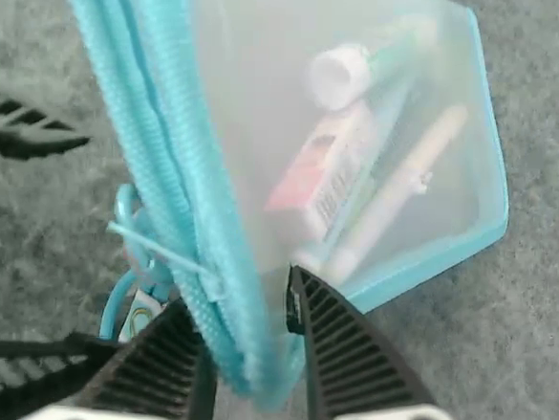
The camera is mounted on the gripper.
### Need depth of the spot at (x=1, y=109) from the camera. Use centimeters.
Roughly 9.7 cm from the viewpoint.

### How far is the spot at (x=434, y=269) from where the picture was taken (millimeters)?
217 mm from the camera.

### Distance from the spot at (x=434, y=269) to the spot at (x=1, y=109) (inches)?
I get 7.6 in.

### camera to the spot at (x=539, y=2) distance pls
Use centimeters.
About 27.3 cm from the camera.

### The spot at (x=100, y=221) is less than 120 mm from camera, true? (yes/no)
no

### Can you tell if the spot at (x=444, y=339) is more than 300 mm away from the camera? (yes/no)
no

